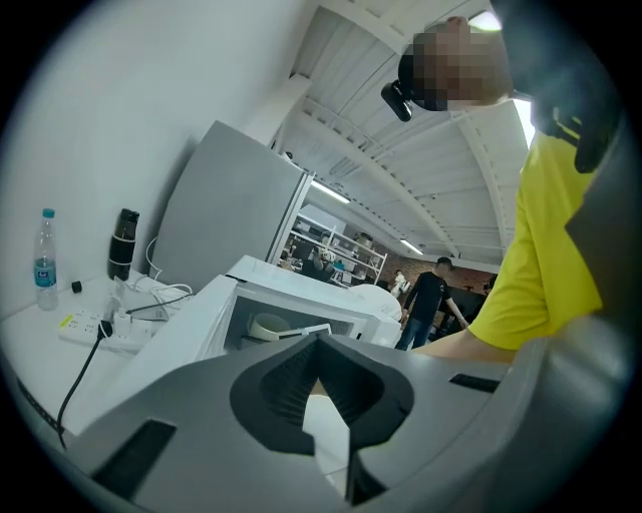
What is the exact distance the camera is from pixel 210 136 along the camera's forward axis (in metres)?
0.469

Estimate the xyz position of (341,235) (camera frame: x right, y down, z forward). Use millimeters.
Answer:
(515, -545, 3864)

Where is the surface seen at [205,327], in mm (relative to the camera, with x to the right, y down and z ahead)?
(-98, 60, 103)

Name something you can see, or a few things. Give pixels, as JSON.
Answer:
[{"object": "cup", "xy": [268, 326]}]

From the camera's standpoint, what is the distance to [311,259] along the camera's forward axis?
2264mm

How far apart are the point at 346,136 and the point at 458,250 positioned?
14.559ft

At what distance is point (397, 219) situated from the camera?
3952 millimetres

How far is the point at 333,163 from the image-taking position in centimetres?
276.1

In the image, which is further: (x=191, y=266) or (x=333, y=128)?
(x=333, y=128)

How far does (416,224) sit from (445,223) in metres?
0.806

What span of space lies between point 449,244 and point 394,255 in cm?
178.9

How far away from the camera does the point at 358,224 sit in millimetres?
4512

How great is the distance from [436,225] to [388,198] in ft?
4.545

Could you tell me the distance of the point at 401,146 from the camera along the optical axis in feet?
5.515

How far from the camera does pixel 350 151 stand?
2.103m

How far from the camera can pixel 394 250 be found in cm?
466.7

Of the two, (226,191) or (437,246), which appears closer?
(226,191)

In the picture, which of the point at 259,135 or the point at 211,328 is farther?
the point at 259,135
